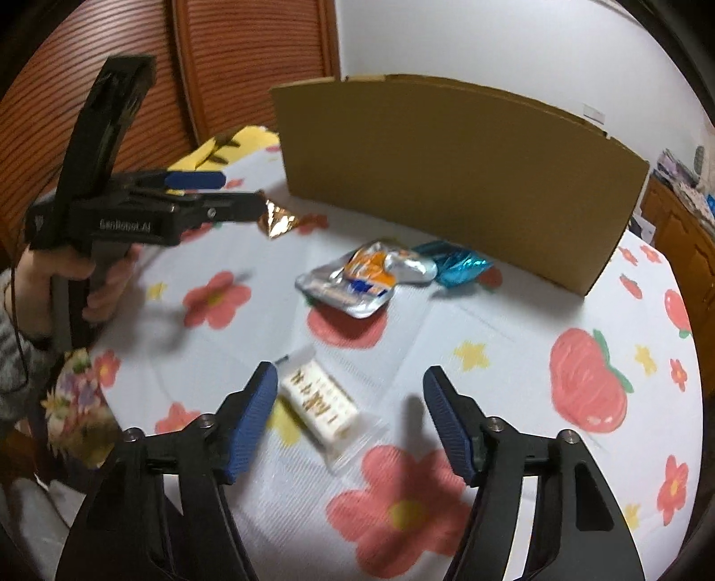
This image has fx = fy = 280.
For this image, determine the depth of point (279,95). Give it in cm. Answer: About 19.0 centimeters
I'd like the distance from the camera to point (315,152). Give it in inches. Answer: About 8.6 inches
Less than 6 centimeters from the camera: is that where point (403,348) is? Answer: No
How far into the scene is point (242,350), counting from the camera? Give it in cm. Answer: About 15.0 centimeters
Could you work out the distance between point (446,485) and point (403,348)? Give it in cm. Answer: About 7.7 centimeters
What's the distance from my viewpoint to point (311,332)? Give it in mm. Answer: About 157 millimeters
